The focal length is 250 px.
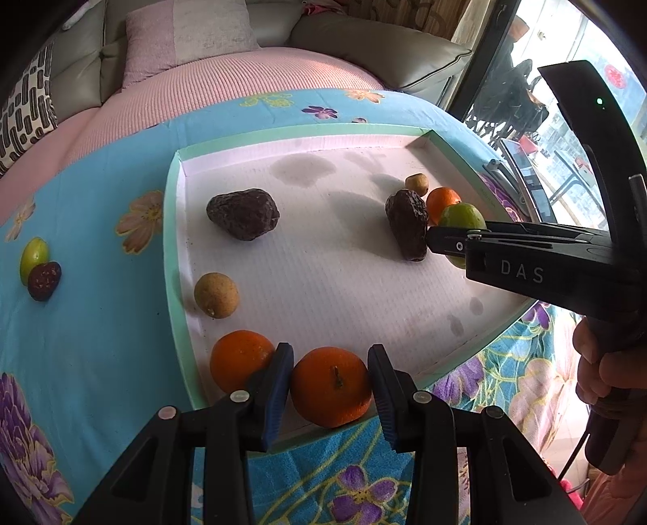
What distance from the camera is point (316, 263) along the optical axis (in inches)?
6.62

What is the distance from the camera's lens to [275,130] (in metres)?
0.192

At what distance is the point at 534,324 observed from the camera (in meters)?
0.178

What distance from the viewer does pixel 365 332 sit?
0.501ft

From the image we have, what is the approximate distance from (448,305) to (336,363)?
4.47 inches

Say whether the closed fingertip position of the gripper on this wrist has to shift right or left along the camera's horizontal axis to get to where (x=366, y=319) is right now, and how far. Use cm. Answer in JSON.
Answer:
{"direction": "right", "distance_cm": 2.5}

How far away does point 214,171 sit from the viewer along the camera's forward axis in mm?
193

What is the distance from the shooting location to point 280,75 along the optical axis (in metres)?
0.345

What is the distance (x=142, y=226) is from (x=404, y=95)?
51.7 cm

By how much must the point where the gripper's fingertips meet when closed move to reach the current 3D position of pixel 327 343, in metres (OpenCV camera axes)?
(0.000, 0.001, 0.015)

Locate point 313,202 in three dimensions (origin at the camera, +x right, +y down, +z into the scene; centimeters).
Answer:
(-1.2, -6.7, 19.2)

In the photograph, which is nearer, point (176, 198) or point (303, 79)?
point (176, 198)

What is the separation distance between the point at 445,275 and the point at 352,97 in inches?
13.23

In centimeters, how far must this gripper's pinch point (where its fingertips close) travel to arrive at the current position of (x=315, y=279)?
5.1

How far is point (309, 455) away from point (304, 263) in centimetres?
12.1

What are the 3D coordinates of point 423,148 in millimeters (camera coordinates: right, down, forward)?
(124, -176, 269)

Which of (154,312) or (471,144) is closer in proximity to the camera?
(154,312)

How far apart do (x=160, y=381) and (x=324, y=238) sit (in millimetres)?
148

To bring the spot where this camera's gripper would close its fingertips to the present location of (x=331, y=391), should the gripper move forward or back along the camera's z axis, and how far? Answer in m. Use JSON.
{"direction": "back", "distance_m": 0.035}

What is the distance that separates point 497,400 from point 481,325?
0.063m

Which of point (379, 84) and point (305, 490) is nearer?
point (305, 490)

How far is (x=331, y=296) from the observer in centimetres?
16.0

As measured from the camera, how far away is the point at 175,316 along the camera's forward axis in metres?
0.113

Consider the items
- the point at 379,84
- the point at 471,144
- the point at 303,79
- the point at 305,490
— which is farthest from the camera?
the point at 379,84

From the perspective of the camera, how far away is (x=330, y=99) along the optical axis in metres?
0.303

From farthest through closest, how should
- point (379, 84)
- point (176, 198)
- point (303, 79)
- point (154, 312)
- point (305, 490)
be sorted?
point (379, 84), point (303, 79), point (176, 198), point (154, 312), point (305, 490)

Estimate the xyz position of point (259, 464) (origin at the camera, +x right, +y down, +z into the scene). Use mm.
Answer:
(-38, 100, 108)
